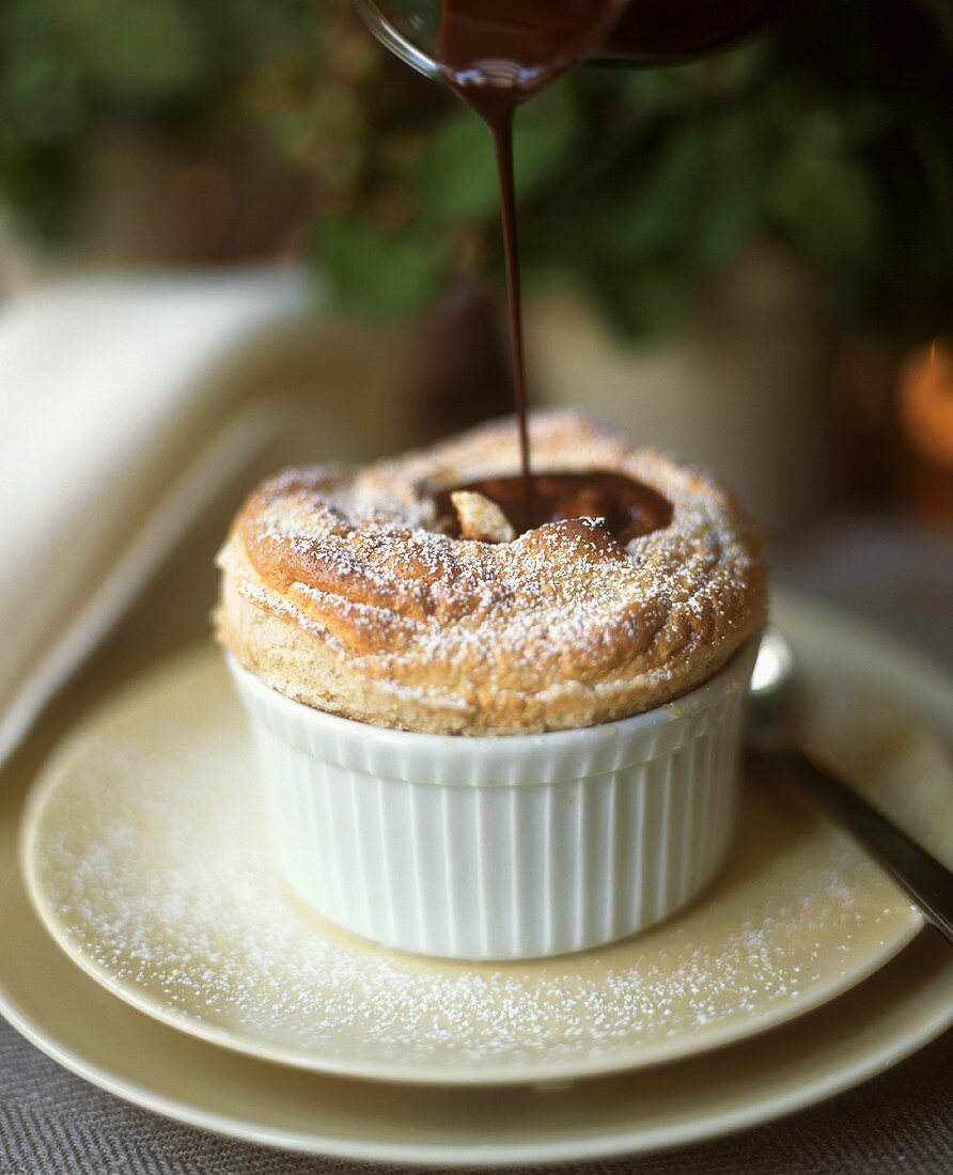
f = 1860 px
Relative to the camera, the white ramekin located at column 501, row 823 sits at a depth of 318 millimeters.
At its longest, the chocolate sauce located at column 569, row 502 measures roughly 44 millimeters.
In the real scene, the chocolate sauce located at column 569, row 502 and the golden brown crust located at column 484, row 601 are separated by 38 millimeters, point to point.
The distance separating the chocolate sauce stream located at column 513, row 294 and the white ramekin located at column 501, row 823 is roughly 96 millimeters.
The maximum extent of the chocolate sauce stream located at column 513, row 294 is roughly 72 millimeters.
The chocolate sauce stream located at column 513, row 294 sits 339 millimeters from the camera.
